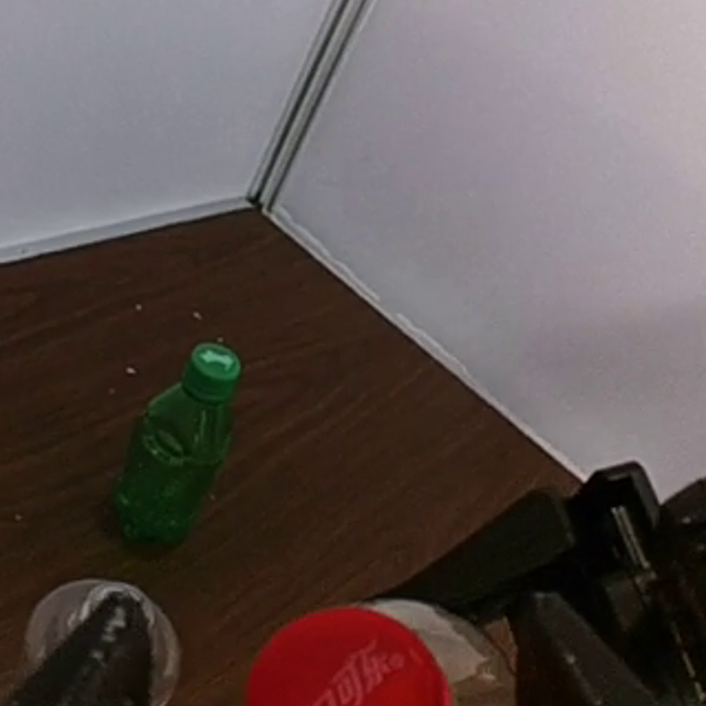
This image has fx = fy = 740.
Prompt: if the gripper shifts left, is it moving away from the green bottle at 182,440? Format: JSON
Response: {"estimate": false}

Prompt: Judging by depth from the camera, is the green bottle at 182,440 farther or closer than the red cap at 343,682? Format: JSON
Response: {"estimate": "farther"}

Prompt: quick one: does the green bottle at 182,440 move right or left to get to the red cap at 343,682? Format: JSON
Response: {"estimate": "right"}

